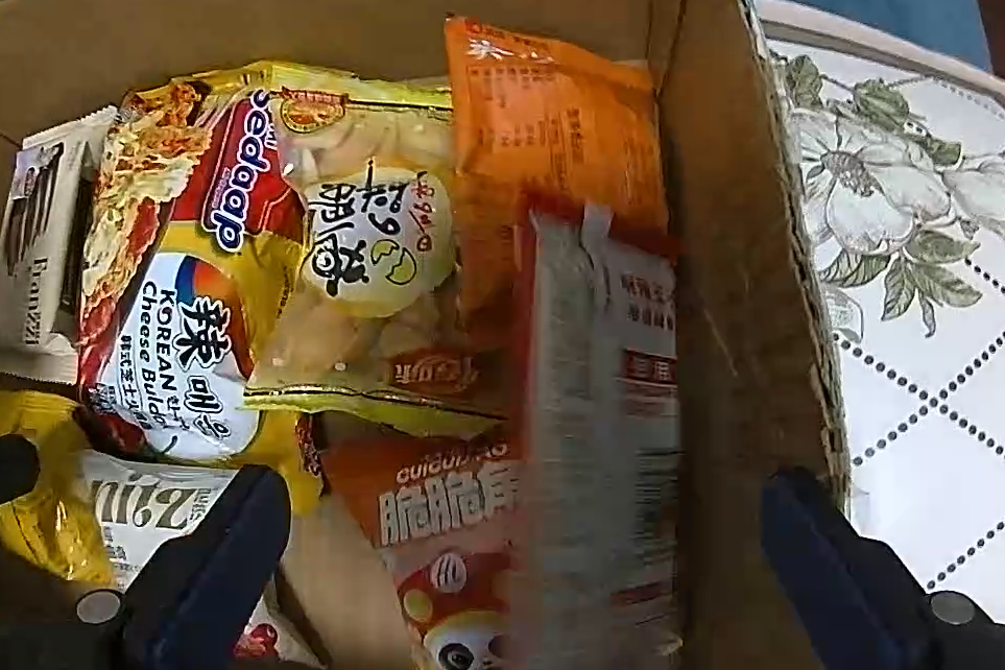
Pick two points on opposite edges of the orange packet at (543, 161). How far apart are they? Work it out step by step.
Physical size ≈ 6.0 cm
Opposite edges: (456, 167), (661, 155)
Apparent size = √((661 - 456)² + (167 - 155)²) = 205 px
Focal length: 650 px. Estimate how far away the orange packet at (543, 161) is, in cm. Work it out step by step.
Depth = focal length × physical size / apparent size = 650 × 6.0 / 205 = 19.0 cm
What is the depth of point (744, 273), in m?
0.136
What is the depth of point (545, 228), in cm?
16.5
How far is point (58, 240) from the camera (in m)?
0.208
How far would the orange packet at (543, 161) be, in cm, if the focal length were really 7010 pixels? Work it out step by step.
Depth = focal length × physical size / apparent size = 7010 × 6.0 / 205 = 205.2 cm
